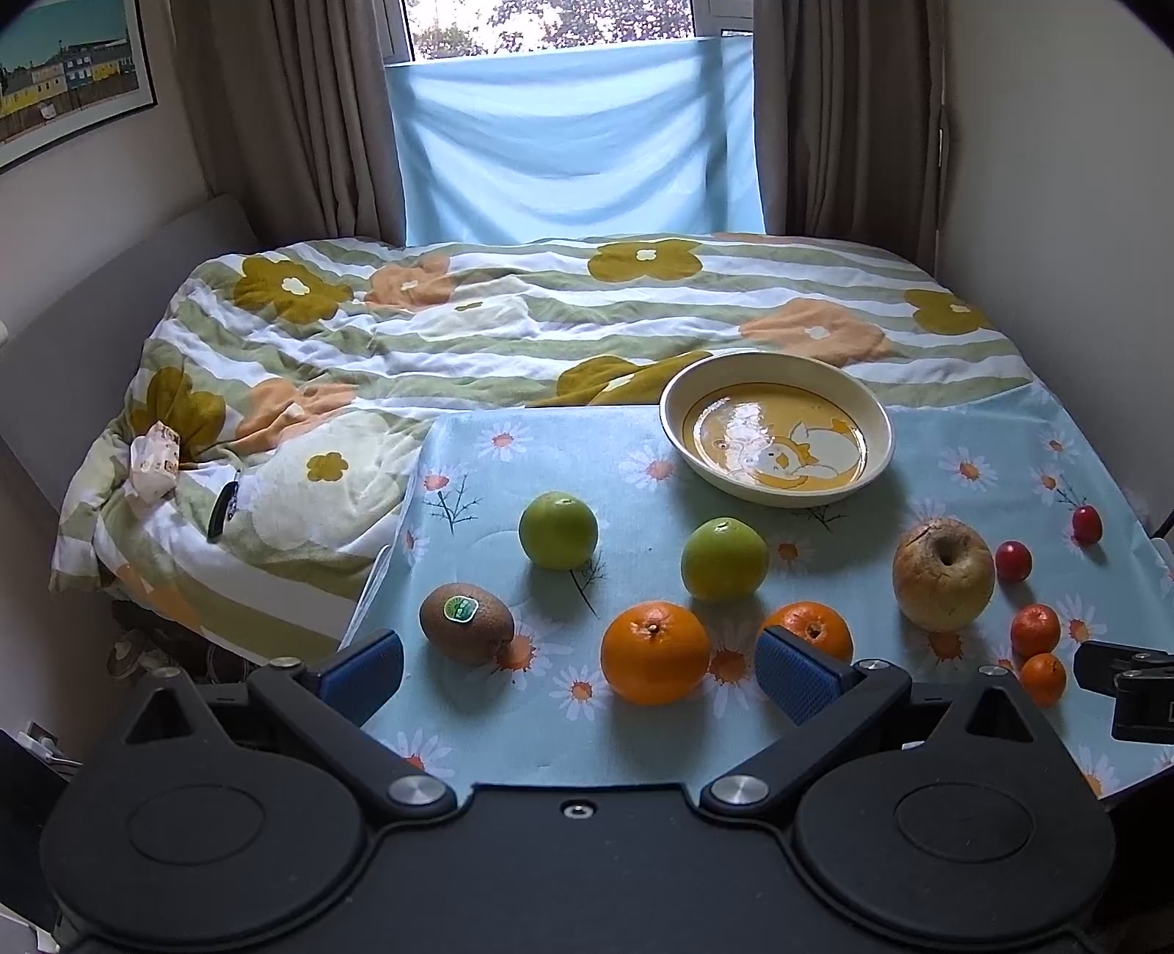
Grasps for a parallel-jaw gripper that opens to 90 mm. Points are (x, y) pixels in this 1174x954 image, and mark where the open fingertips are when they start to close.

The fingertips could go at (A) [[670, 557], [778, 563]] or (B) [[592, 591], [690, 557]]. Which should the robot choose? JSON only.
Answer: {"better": "A", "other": "finger_hits_object"}

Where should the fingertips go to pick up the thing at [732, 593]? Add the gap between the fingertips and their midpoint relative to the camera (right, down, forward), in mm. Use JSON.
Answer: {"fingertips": [[655, 571], [790, 570]], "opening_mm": 89, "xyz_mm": [94, 40, 344]}

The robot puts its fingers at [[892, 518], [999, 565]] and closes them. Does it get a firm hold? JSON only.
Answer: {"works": false, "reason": "slips"}

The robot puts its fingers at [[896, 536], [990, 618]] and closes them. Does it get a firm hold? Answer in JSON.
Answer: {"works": true}

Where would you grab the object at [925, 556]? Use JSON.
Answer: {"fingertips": [[886, 545], [991, 617]]}

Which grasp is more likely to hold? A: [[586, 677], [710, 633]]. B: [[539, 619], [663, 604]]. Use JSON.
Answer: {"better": "A", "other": "slips"}

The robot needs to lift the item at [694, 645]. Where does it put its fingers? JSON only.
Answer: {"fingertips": [[586, 662], [726, 663]]}

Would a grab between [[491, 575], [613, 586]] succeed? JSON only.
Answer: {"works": false, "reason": "misses"}

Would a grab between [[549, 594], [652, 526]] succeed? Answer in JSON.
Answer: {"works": false, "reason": "misses"}

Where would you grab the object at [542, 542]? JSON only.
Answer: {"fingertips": [[508, 539], [616, 540]]}

